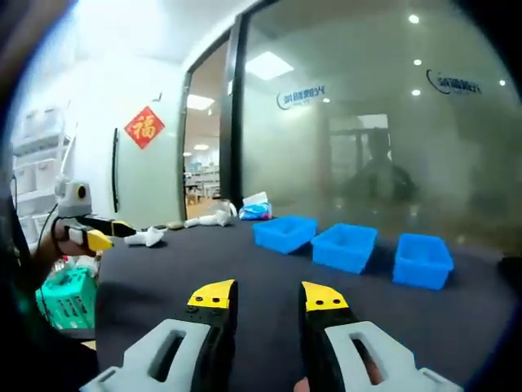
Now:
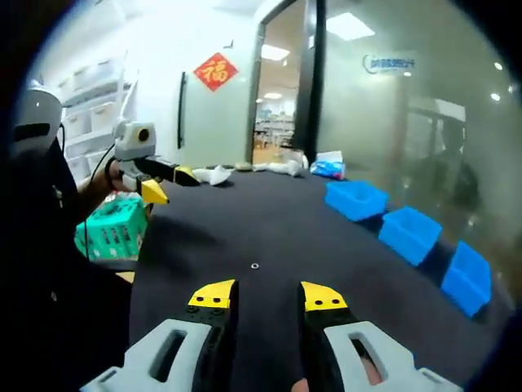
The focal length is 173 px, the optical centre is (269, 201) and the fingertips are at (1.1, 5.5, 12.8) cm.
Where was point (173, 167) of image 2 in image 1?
[110, 221]
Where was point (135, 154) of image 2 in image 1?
[77, 212]
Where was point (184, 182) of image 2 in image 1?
[122, 234]
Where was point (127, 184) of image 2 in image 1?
[74, 238]
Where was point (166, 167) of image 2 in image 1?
[104, 222]
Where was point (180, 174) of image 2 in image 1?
[118, 226]
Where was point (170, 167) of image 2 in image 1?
[108, 222]
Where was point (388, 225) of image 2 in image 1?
[320, 247]
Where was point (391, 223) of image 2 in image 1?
[323, 244]
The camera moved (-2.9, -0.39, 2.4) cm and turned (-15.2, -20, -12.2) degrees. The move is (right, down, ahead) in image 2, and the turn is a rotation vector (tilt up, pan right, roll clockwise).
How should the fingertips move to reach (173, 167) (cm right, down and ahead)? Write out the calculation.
In image 1: (110, 221)
Lens distortion: too large to triangulate
Depth by eye: about 25.2 cm
Right of the camera: about -16.0 cm
Down from the camera: about -5.6 cm
Offset = (right, down, depth) - fingertips = (-16.0, -5.6, 25.2) - (1.1, 5.5, 12.8) = (-17.1, -11.1, 12.4) cm
Would the fingertips close on that exact spot? no
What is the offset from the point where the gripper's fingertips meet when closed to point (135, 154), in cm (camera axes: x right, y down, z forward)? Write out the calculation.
In image 1: (77, 212)
Lens distortion: too large to triangulate
Depth by eye: about 20.7 cm
Right of the camera: about -21.3 cm
Down from the camera: about -7.4 cm
Offset = (right, down, depth) - fingertips = (-21.3, -7.4, 20.7) - (1.1, 5.5, 12.8) = (-22.4, -12.9, 7.9) cm
Would the fingertips close on that exact spot? no
